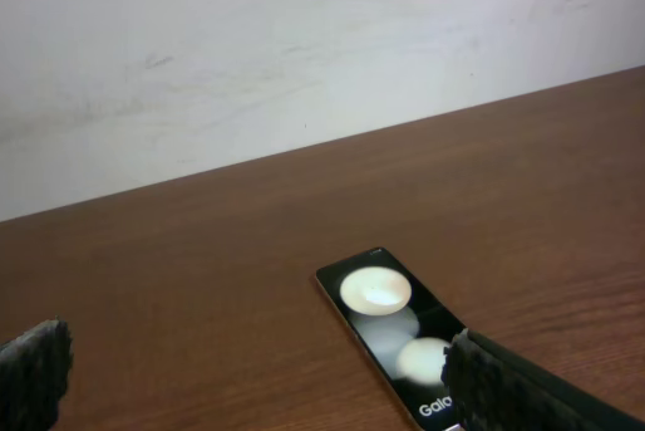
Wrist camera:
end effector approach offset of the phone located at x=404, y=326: 16.0 centimetres
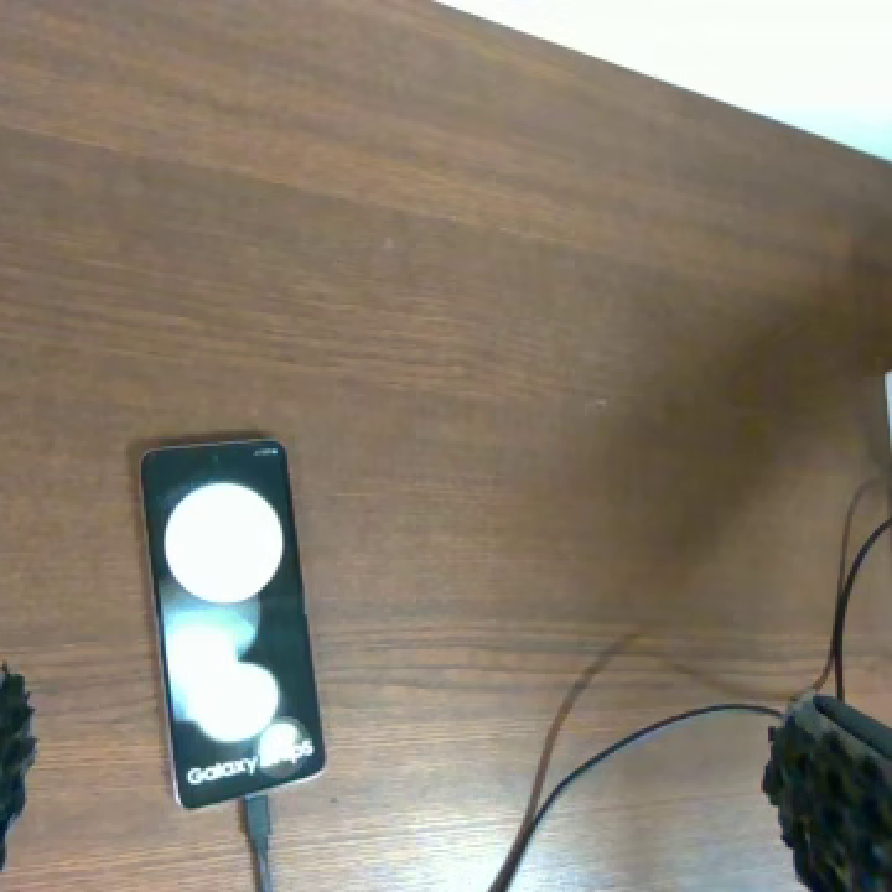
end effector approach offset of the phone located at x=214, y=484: 27.1 centimetres
